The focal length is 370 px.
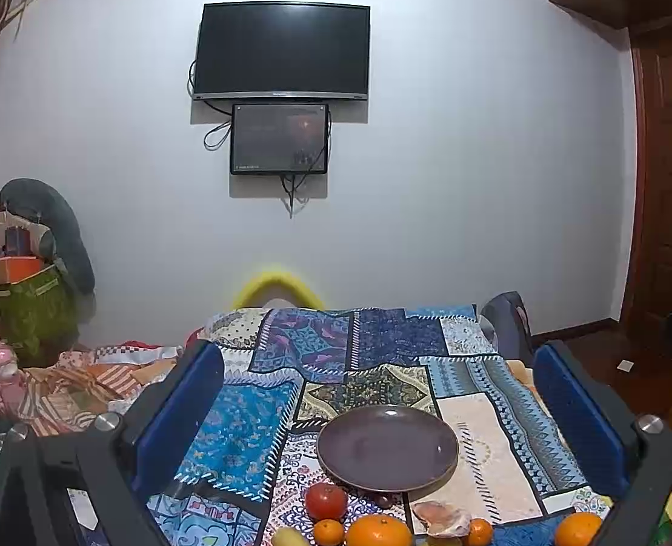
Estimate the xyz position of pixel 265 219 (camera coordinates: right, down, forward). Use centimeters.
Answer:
(-29.9, -22.0, 154.5)

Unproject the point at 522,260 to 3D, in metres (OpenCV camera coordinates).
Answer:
(0.967, -0.052, 1.768)

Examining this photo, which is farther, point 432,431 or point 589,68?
point 589,68

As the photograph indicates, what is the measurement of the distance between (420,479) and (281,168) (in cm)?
125.6

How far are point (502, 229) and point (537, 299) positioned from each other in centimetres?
48.8

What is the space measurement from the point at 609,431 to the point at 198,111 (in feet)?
5.361

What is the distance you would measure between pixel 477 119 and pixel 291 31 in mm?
939

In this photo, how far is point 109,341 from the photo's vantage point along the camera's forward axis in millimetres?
1576

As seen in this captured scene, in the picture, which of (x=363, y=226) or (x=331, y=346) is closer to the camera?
(x=331, y=346)

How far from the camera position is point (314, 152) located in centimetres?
142.7

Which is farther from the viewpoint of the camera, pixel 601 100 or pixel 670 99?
pixel 601 100

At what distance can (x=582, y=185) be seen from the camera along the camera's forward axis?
1.713 m

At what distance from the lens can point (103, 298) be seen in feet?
4.979

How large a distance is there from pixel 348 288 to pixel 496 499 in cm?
132.0

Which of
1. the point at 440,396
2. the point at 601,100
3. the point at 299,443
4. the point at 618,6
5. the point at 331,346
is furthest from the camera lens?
the point at 601,100

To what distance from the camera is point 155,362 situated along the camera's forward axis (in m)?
0.892

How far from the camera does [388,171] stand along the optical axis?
5.124 ft

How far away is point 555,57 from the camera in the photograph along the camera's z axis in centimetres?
150.5

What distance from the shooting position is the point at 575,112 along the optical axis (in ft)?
5.244

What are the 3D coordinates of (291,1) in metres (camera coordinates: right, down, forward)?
(-0.221, -1.120, 1.252)

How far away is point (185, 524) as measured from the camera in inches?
12.72

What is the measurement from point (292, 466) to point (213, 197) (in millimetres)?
1272

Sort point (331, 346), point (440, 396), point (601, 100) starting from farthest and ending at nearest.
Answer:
point (601, 100), point (331, 346), point (440, 396)
